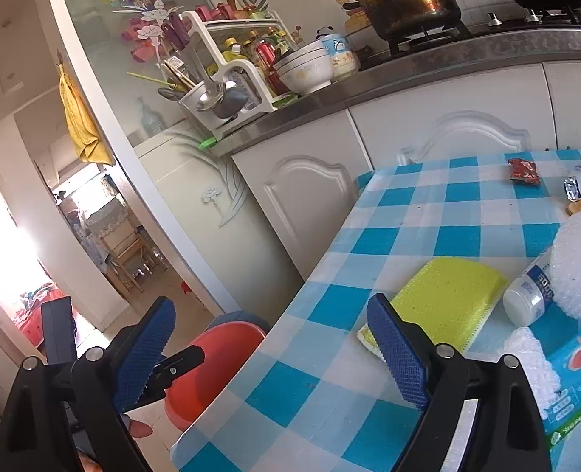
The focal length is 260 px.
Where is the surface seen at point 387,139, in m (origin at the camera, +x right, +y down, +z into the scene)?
(0.196, -0.191, 0.471)

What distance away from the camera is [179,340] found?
1.40 metres

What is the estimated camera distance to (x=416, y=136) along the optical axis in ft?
1.42

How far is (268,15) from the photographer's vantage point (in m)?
0.71

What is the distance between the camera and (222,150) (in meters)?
0.73

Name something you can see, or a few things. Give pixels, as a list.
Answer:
- red snack wrapper (523, 169)
- small white bottle (527, 294)

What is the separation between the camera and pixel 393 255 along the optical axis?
301 mm

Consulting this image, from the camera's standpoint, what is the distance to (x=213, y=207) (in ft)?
2.66

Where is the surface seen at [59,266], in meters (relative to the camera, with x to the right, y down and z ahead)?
(-2.125, 0.311, 1.704)

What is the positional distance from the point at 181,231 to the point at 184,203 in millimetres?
101

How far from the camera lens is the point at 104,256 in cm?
212.7

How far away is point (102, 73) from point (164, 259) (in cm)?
244.0

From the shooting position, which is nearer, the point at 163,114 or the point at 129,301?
the point at 163,114

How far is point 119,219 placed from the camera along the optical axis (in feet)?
6.90

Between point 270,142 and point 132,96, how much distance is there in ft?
1.51

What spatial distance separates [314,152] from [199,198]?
0.40 metres

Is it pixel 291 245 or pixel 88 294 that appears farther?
pixel 88 294

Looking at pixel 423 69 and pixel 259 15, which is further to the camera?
pixel 259 15
